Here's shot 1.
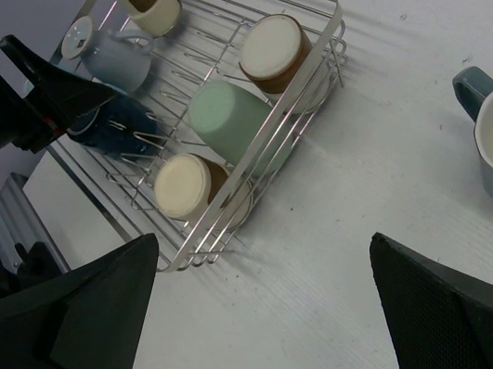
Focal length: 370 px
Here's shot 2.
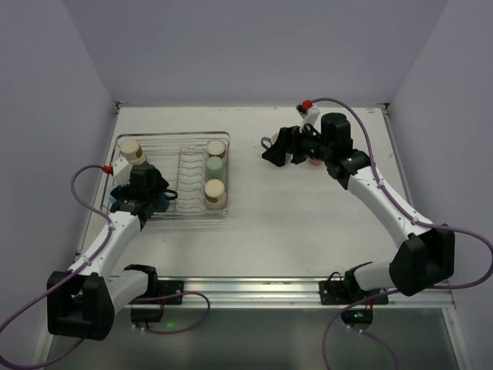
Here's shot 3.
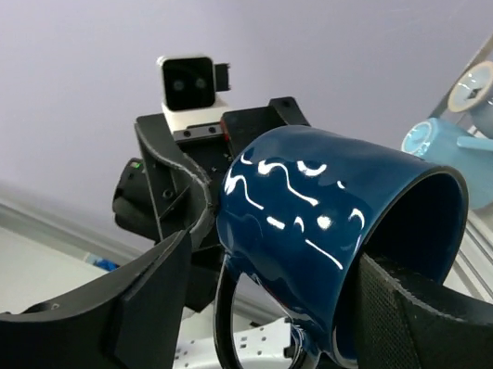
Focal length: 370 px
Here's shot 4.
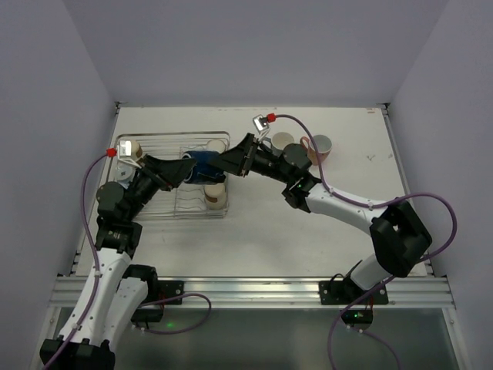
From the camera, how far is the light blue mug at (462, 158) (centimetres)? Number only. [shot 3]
39.7
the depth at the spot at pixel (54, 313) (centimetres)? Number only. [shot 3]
6.4
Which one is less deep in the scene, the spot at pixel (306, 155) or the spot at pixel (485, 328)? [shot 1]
spot at pixel (485, 328)
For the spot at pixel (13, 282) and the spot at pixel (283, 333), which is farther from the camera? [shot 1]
spot at pixel (13, 282)
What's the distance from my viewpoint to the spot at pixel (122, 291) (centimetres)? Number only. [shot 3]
8.4
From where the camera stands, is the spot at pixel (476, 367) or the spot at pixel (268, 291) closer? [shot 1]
spot at pixel (476, 367)
